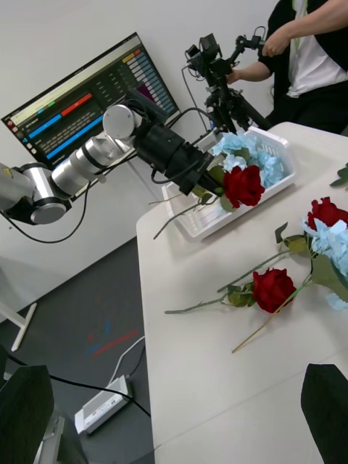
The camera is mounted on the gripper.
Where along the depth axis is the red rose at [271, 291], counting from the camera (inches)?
19.6
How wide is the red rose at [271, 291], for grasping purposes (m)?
0.078
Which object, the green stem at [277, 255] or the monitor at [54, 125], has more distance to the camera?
monitor
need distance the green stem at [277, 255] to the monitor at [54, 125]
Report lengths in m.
1.721
